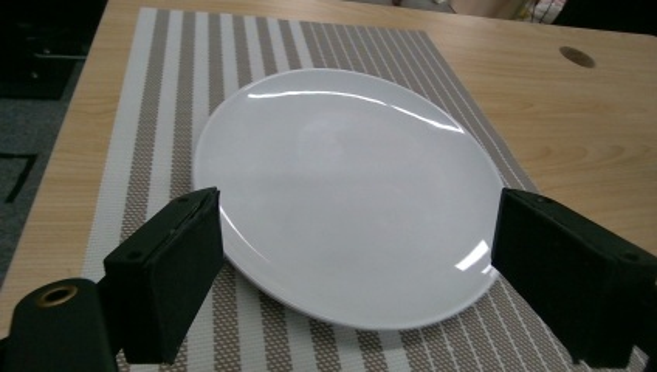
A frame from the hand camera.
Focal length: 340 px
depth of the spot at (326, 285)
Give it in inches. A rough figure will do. 7 in
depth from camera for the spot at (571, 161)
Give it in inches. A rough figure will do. 12 in
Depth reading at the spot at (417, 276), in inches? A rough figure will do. 7 in
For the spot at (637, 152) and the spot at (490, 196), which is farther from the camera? the spot at (637, 152)
